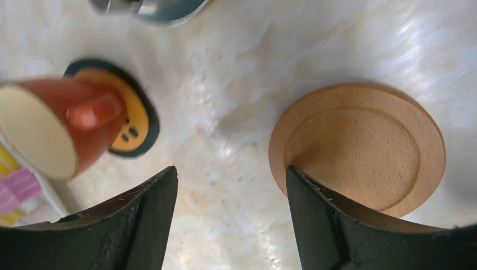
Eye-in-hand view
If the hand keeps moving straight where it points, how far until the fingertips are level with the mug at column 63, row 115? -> 1 cm
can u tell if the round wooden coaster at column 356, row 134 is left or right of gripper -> right
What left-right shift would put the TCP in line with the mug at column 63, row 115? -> 9 cm to the left
